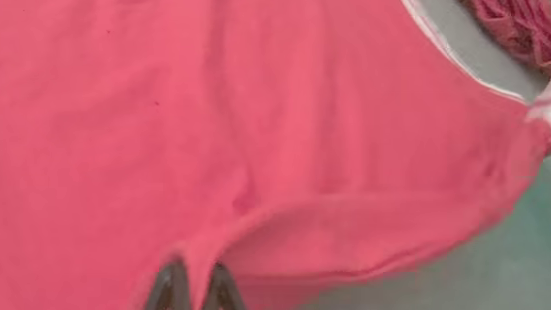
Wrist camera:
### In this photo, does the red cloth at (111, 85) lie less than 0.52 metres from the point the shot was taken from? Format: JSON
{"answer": true}

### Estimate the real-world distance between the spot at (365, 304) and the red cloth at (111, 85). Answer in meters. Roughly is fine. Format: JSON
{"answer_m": 0.15}

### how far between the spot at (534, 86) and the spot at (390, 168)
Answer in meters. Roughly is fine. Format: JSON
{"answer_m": 0.29}

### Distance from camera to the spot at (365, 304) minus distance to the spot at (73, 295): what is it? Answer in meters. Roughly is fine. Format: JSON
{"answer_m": 0.07}

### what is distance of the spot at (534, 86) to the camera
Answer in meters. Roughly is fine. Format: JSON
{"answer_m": 0.51}

